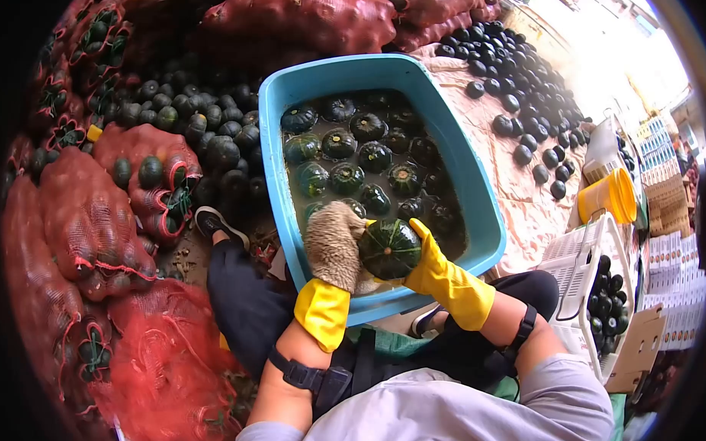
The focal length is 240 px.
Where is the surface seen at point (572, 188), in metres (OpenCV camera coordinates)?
(1.175, -0.167, 0.833)

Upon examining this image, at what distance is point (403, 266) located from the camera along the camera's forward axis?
0.332 m

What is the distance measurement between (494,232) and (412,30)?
0.969 metres

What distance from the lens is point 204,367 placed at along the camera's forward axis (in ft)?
1.564

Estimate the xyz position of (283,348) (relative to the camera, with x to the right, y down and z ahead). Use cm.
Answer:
(-9.9, 18.2, 28.7)

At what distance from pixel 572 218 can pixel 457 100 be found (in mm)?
882

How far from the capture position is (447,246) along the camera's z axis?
1.795 feet

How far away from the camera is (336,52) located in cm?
77.9

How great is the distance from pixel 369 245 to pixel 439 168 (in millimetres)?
354

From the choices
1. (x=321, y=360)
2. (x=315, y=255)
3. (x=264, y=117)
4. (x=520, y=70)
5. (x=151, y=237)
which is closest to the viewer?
(x=321, y=360)

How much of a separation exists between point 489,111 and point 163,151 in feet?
4.368

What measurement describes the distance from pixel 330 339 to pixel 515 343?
11.62 inches

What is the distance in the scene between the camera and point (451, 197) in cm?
55.7

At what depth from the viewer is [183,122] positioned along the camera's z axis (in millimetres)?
604

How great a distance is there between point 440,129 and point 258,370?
66.3 centimetres

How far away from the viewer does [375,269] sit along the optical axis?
0.348 metres

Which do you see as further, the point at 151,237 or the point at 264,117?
the point at 151,237

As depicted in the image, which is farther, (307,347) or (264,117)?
(264,117)

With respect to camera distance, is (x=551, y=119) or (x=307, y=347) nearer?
(x=307, y=347)

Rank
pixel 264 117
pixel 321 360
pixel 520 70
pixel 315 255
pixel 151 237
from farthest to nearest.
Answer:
pixel 520 70, pixel 151 237, pixel 264 117, pixel 315 255, pixel 321 360

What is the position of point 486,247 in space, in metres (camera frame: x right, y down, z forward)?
(0.308, 0.064, 0.476)

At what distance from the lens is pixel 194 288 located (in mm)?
621

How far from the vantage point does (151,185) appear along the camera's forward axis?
48.2cm
